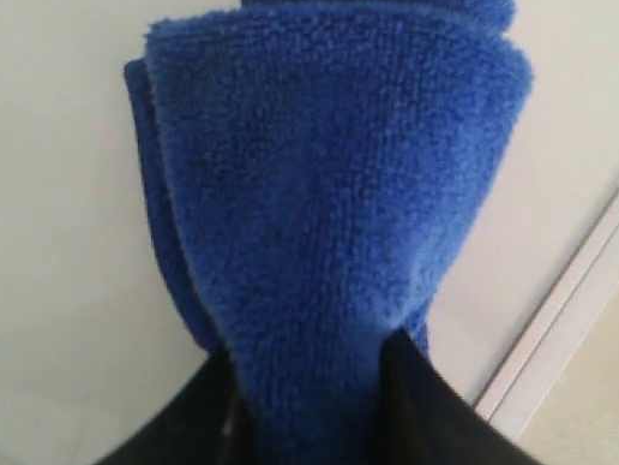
distance from camera to point (403, 153)? -> around 9.2 centimeters
Give the depth of the blue cloth at (332, 178) relative to the camera. -> around 9.0 centimeters
What is the depth value of point (270, 238)? -> around 9.2 centimeters
What's the depth of point (380, 361) in this frame? -> around 9.4 centimeters
In three-dimensional space, how far apart are the blue cloth at (332, 178) and point (272, 332)? -> around 2.5 centimeters
depth from camera for point (209, 194) -> around 9.6 centimeters
